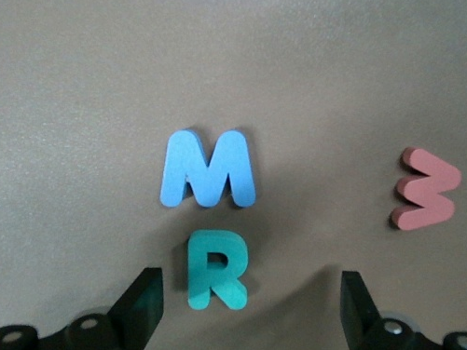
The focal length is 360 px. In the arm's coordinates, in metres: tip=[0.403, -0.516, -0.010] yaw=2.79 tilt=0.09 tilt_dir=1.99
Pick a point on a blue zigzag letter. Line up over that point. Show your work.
Blue zigzag letter: at (187, 167)
Spot straight below the gripper: (251, 293)
Offset right in the image ~ -0.023 m
Offset up in the image ~ 0.061 m
Image right, in the arm's axes = (cos(yaw), sin(yaw)) = (cos(2.79), sin(2.79)) = (-0.939, 0.344)
Image up, in the arm's axes = (-sin(yaw), cos(yaw)) = (-0.344, -0.939)
Move = offset right * image right + offset up * image up = -0.023 * (-0.939, 0.344) + 0.061 * (-0.344, -0.939) = (0.001, -0.065) m
New position = tip + move = (0.403, -0.516) + (0.001, -0.065) = (0.404, -0.581) m
Length of the move = sqrt(0.001**2 + (-0.065)**2) = 0.065 m
Lined up before moving (within 0.02 m)? 0.065 >= 0.02, so no
